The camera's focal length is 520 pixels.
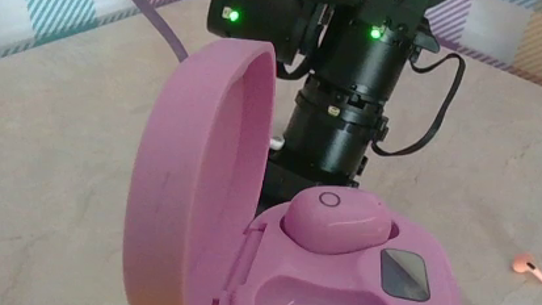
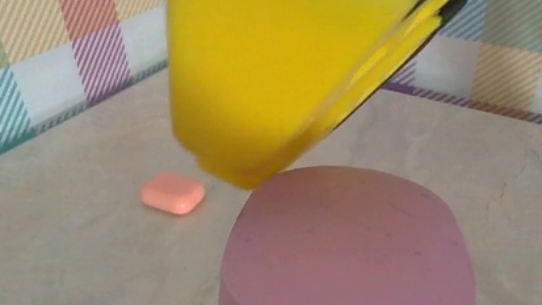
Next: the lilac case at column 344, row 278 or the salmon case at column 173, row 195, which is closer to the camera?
The lilac case.
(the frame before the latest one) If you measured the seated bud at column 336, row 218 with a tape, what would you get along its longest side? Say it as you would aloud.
Two centimetres.
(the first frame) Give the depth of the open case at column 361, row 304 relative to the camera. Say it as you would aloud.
Eight centimetres.
